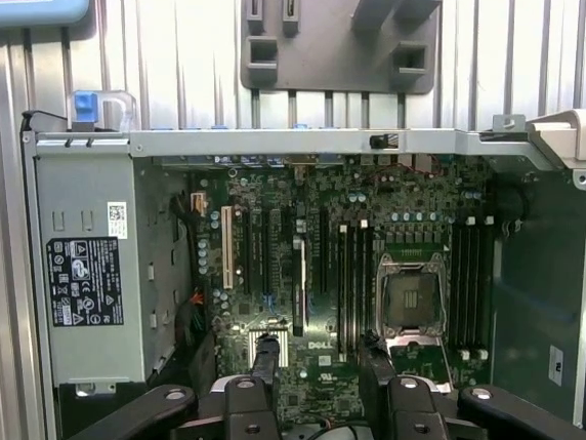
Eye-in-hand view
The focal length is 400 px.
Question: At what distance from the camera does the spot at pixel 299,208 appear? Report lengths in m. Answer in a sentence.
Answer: The z-distance from the camera to the spot at pixel 299,208 is 0.41 m.

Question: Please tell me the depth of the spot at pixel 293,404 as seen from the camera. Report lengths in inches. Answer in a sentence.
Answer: The camera sees the spot at pixel 293,404 at a depth of 18 in.

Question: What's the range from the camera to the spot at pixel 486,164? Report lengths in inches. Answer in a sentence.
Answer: Measured from the camera, the spot at pixel 486,164 is 17 in away.

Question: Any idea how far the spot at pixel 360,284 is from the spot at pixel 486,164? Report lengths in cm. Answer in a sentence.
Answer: Measured in 3D, the distance from the spot at pixel 360,284 to the spot at pixel 486,164 is 19 cm.

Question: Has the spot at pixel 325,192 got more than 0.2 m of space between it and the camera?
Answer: yes

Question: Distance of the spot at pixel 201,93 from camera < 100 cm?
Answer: yes

